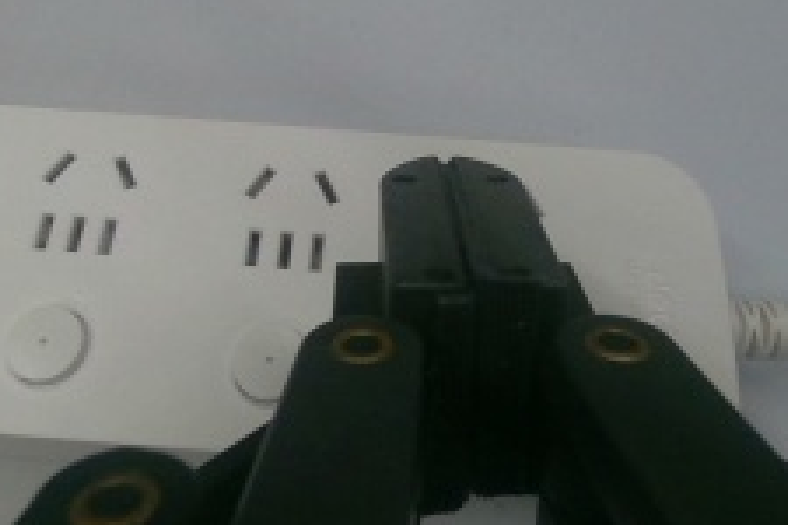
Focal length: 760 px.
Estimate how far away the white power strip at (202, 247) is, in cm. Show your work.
True span ~ 6.6 cm
Edges: (188, 450), (212, 122)
Apparent span = sqrt((212 - 188)**2 + (450 - 122)**2) = 329 px
Depth = focal length * true span / apparent span = 760 * 6.6 / 329 = 15.2 cm
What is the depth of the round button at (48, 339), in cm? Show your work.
True span ~ 1.3 cm
Edges: (29, 379), (63, 310)
Apparent span = sqrt((63 - 29)**2 + (379 - 310)**2) = 77 px
Depth = focal length * true span / apparent span = 760 * 1.3 / 77 = 12.8 cm
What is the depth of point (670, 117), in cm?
20.4
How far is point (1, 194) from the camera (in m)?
0.153
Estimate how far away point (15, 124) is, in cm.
16.0
